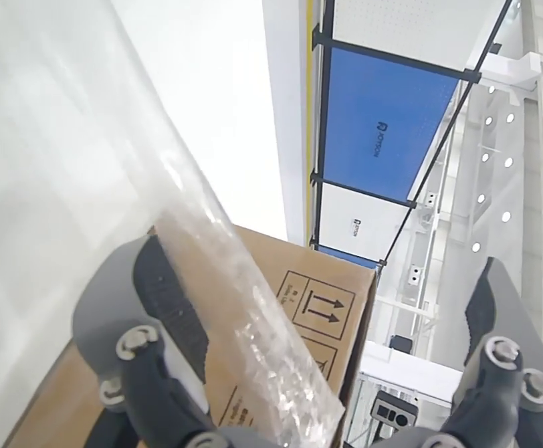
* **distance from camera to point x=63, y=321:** 0.6ft.
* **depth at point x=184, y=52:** 0.7ft.
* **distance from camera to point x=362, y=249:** 13.7ft.
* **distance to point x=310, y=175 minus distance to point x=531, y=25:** -4.4ft.
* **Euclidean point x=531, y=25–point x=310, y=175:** 16.6ft.
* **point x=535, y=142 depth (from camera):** 16.6ft.
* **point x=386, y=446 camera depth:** 0.2ft.
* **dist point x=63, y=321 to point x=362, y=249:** 13.9ft.
